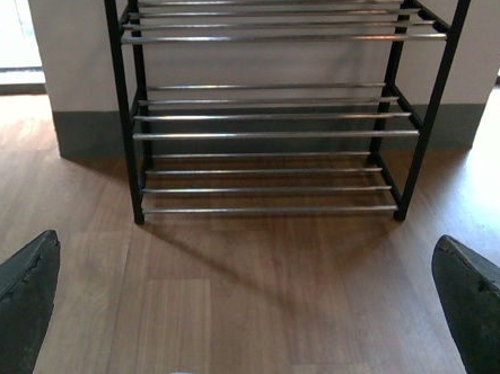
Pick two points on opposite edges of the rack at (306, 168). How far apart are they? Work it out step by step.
Real size ≈ 51.7 cm
Edge pixels: (110, 47), (457, 47)
Size in the image = 457 - 110 = 347 px
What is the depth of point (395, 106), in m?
1.02
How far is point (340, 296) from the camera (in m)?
0.70
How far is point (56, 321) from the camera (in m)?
0.67
